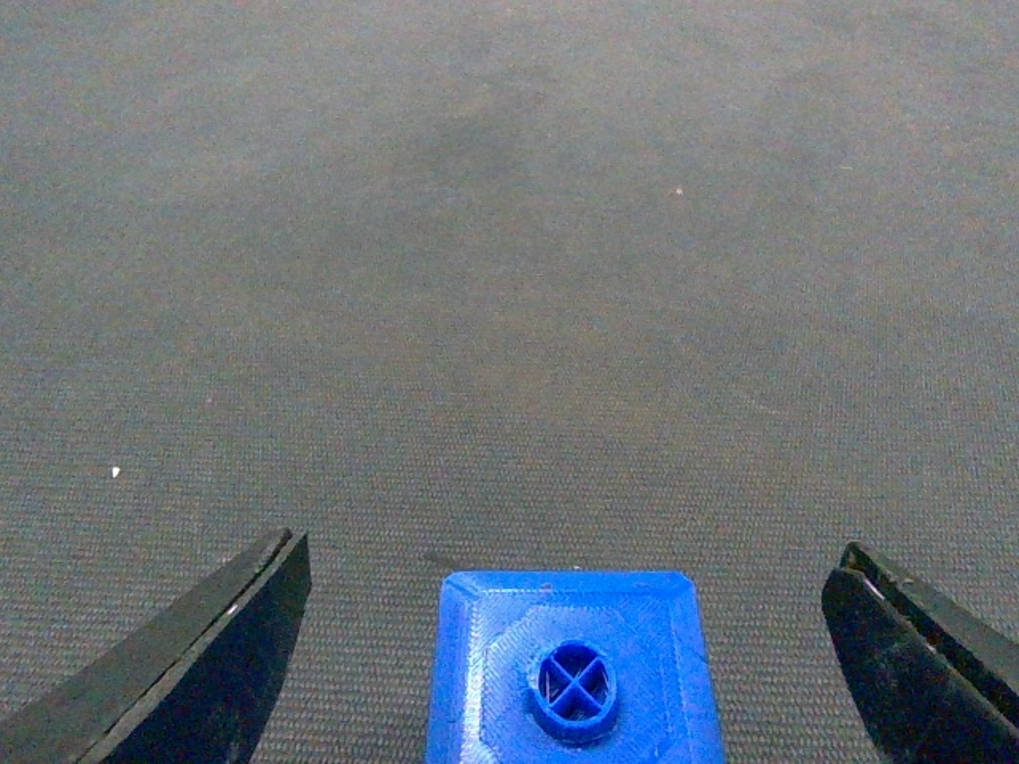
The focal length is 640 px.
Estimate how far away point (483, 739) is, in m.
0.093
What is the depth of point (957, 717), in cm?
7.2
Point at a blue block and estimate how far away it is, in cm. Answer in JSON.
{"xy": [564, 667], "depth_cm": 9.9}
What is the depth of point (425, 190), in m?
0.354
